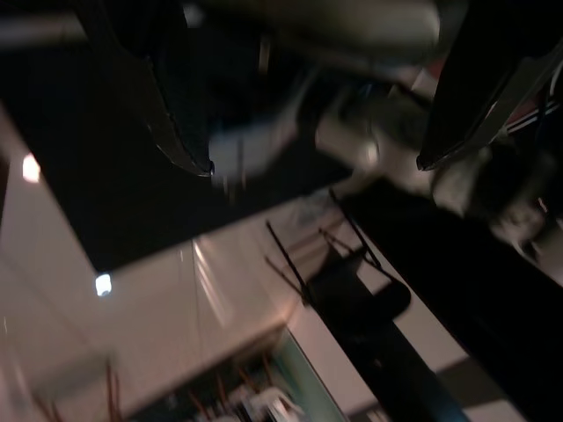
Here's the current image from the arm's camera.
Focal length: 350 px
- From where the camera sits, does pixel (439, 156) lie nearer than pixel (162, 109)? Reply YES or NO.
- NO.
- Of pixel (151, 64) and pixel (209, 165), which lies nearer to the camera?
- Pixel (151, 64).
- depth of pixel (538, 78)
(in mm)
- 70 millimeters.
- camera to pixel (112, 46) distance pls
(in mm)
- 63 millimeters.
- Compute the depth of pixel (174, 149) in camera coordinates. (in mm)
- 89 millimeters.
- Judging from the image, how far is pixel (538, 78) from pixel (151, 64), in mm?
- 77 millimeters.
